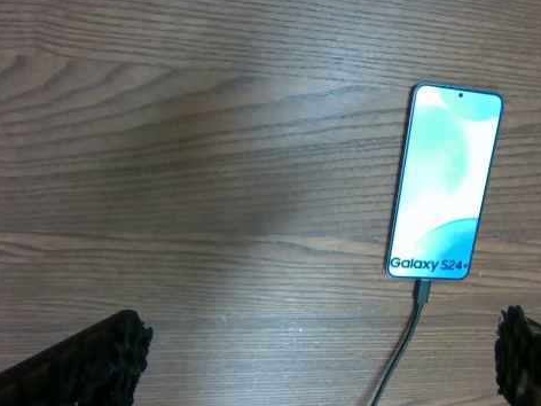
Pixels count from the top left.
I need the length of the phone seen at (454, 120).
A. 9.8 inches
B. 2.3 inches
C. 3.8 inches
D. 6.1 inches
D.
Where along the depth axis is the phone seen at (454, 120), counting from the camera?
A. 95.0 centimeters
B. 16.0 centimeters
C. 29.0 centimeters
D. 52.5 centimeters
C.
